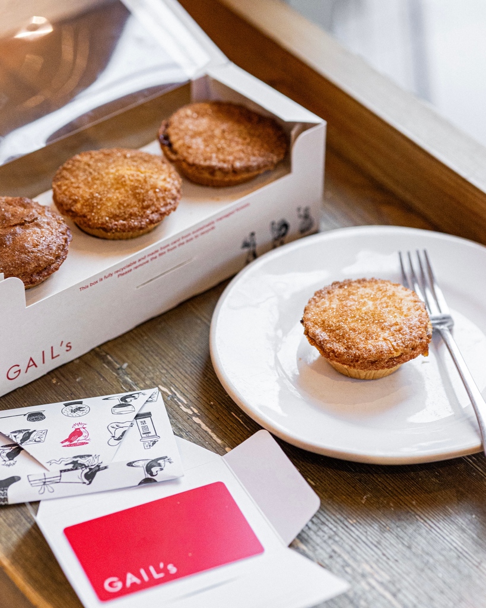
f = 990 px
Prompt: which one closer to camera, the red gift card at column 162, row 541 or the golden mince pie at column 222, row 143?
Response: the red gift card

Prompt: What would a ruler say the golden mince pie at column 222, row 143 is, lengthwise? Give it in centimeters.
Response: 7.6 cm

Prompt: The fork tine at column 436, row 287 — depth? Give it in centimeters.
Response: 54.4 cm

